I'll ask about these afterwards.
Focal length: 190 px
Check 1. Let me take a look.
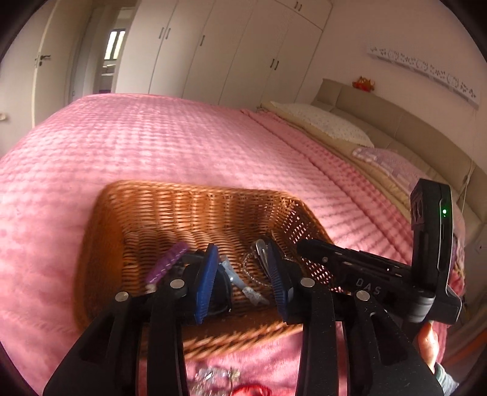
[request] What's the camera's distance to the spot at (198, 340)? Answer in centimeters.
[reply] 9.9 cm
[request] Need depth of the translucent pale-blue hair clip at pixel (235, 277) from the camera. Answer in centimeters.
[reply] 18.9 cm
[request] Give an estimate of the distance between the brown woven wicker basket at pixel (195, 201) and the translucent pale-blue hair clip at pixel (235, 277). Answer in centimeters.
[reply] 11.0 cm
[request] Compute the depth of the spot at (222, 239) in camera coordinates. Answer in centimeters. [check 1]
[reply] 25.3 cm
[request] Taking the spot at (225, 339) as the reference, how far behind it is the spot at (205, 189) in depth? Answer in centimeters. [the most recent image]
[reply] 13.6 cm
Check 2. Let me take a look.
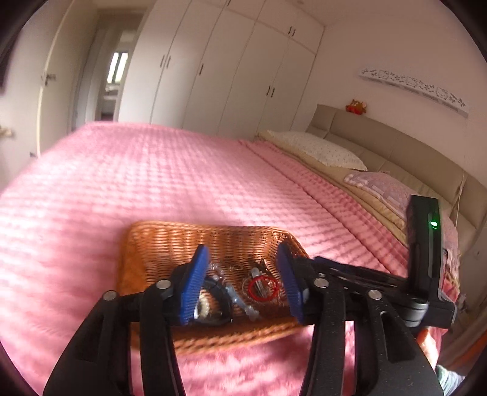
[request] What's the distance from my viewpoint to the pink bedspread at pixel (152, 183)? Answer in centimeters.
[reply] 46.5 cm
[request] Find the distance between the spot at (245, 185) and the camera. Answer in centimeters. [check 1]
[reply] 40.3 cm
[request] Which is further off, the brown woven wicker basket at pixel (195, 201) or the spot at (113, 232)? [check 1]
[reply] The brown woven wicker basket at pixel (195, 201)
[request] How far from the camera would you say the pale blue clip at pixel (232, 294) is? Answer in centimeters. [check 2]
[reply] 23.5 cm
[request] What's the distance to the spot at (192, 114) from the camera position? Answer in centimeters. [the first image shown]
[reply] 76.4 cm
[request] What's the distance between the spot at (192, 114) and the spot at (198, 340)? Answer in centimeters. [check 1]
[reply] 85.0 cm
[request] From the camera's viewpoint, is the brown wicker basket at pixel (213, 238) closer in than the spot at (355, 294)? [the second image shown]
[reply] Nope
